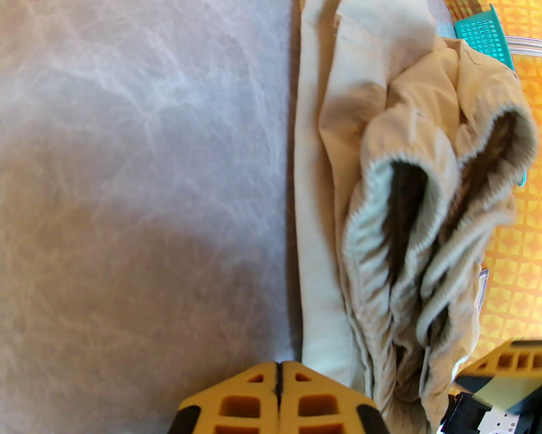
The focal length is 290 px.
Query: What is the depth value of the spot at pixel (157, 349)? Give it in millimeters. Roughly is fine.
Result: Its depth is about 66 millimetres.
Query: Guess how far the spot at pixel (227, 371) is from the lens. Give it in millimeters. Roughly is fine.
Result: Roughly 84 millimetres from the viewpoint.
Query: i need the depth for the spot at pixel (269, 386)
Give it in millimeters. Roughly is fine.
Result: About 69 millimetres from the camera.
